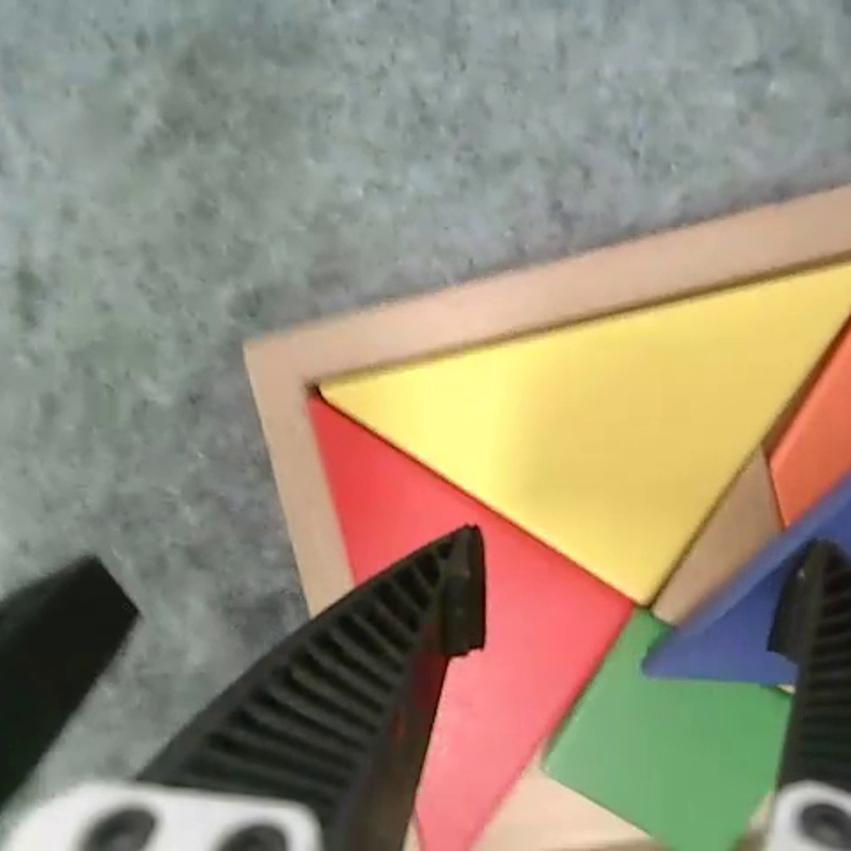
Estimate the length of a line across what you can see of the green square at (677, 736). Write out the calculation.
True size ≈ 2.9 cm
Opposite edges: (626, 819), (710, 684)
Apparent size = sqrt((710 - 626)^2 + (819 - 684)^2) = 159 px
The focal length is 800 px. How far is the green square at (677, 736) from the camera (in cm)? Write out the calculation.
Depth = focal length * true size / apparent size = 800 * 2.9 / 159 = 14.6 cm
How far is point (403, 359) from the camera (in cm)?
14.1
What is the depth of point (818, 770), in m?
0.081
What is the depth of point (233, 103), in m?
0.151
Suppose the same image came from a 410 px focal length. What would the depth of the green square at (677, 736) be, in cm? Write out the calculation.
Depth = focal length * true size / apparent size = 410 * 2.9 / 159 = 7.5 cm
